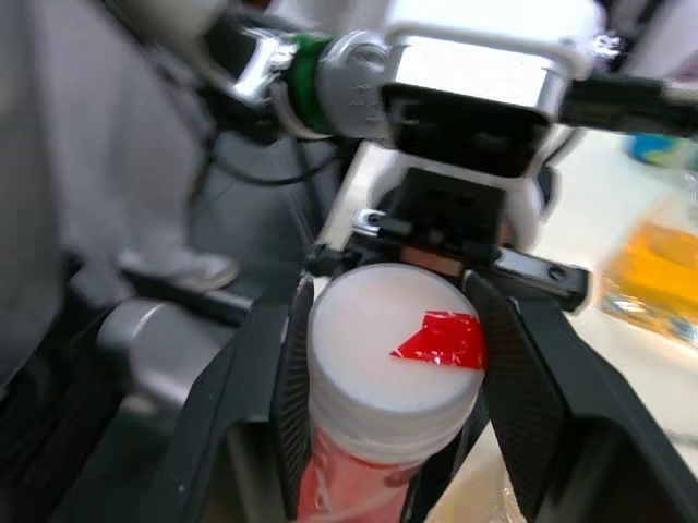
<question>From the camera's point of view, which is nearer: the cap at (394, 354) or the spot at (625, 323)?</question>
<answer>cap at (394, 354)</answer>
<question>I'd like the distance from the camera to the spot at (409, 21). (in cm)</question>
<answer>9.8</answer>
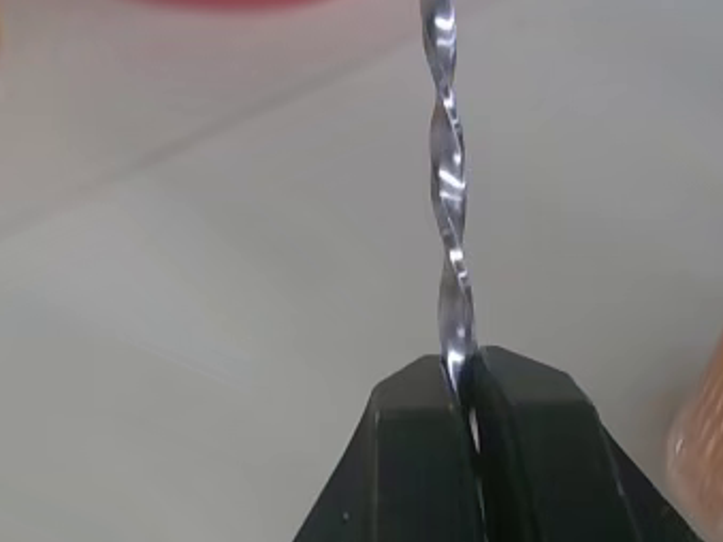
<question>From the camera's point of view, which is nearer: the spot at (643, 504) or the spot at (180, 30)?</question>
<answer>spot at (643, 504)</answer>
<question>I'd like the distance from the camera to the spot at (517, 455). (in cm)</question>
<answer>7.0</answer>
